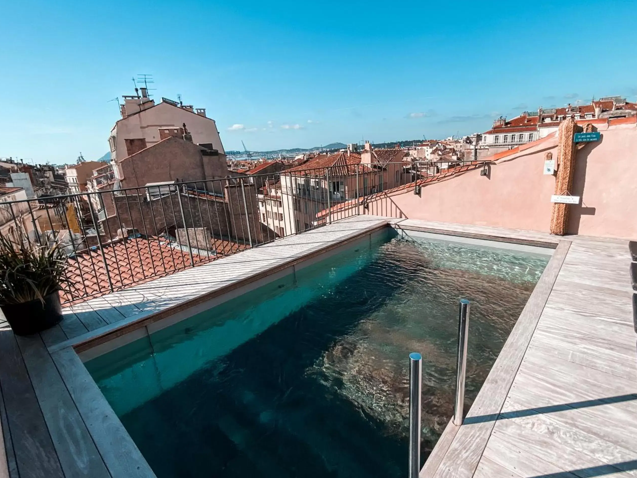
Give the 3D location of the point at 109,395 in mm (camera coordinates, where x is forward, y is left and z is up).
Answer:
(2586, 1737, -1297)

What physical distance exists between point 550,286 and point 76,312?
5.17m

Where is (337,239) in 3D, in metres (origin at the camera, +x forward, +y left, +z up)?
(5.39, -0.34, -0.01)

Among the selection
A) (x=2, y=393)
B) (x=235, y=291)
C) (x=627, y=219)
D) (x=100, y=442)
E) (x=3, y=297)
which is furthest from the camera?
(x=627, y=219)

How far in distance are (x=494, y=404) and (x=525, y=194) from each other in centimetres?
485

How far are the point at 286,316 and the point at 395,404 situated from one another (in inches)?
67.8

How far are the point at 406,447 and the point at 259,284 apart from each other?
2634mm

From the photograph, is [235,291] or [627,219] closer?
[235,291]

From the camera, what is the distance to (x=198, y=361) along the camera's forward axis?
3.02 metres

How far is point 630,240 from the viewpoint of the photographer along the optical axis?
469cm

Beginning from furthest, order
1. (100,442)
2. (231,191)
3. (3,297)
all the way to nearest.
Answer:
(231,191), (3,297), (100,442)

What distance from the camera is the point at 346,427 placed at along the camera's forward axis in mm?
2192

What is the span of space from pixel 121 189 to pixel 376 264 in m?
3.80

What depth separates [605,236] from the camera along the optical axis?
4.90 metres

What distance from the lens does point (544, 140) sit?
5193 mm

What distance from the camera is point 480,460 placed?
1582 mm

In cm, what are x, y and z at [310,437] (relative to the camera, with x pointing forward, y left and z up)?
(214, 5, -137)

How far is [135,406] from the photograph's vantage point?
2502 mm

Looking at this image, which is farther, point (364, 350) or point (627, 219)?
point (627, 219)

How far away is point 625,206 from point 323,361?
17.5ft

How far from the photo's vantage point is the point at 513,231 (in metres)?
5.50

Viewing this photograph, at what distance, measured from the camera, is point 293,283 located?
4485 mm
